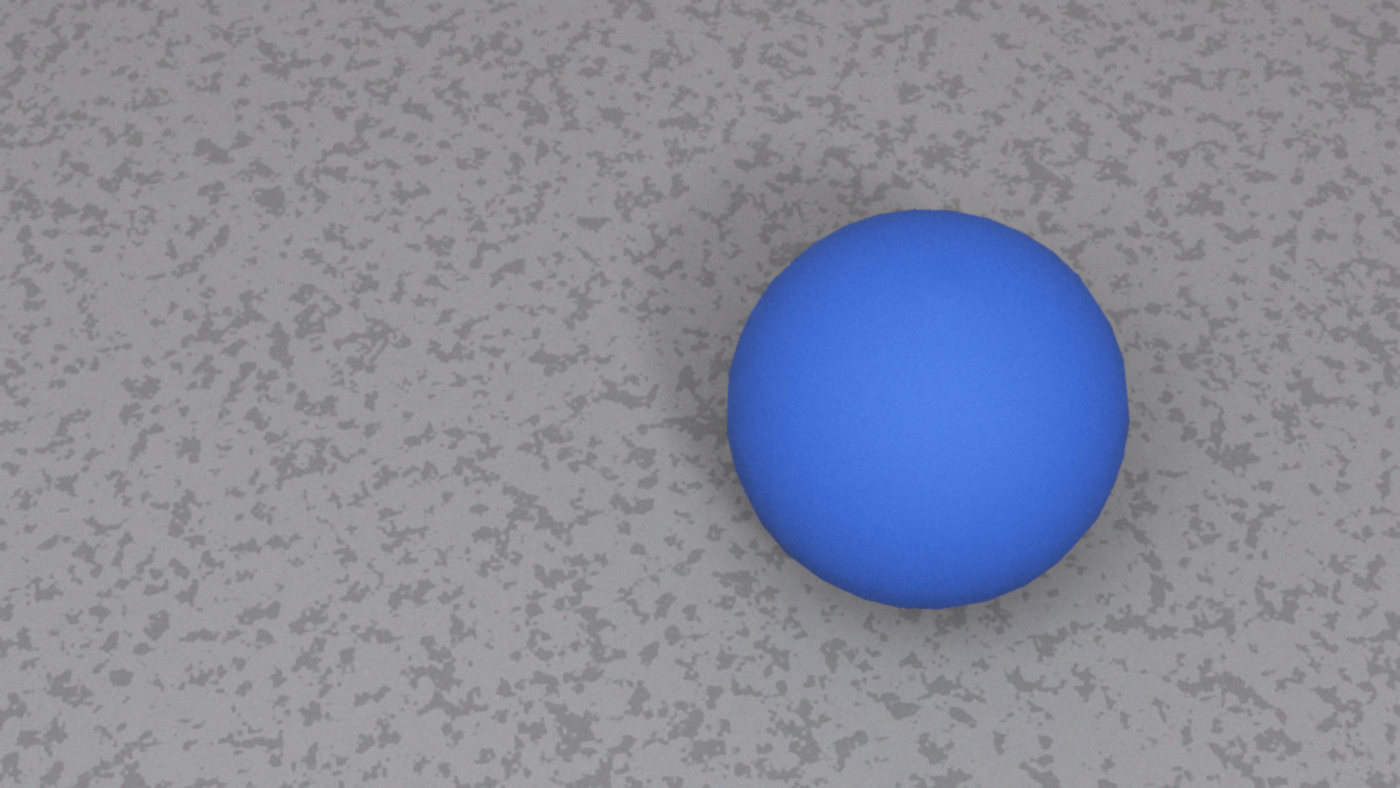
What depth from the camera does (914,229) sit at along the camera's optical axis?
27.7 cm

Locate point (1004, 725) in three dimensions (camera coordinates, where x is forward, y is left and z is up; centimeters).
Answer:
(29.5, -4.4, -4.8)

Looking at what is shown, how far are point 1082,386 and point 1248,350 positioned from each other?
7.3cm

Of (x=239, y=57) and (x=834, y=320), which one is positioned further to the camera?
(x=239, y=57)

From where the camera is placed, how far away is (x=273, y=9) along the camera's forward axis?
0.373 metres

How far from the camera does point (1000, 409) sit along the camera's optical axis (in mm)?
264

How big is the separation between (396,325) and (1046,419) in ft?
0.385

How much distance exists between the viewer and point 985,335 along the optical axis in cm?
26.5

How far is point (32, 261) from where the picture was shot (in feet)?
1.117

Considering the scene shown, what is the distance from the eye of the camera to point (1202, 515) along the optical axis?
0.315 metres

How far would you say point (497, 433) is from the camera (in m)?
0.322

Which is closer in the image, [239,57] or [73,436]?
[73,436]

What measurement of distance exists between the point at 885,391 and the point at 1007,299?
0.021 meters

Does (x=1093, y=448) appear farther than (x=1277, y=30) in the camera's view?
No

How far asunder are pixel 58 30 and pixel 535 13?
86mm

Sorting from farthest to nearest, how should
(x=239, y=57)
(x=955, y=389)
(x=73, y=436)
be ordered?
(x=239, y=57)
(x=73, y=436)
(x=955, y=389)

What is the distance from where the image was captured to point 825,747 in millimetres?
293

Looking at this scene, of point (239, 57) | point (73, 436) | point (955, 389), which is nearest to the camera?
point (955, 389)

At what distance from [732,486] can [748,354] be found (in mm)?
41

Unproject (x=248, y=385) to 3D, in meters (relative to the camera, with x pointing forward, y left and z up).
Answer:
(0.327, 0.072, 0.001)

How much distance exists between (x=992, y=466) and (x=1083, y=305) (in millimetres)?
28

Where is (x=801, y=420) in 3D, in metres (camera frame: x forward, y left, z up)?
(0.270, -0.013, -0.003)

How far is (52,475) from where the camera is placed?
317mm
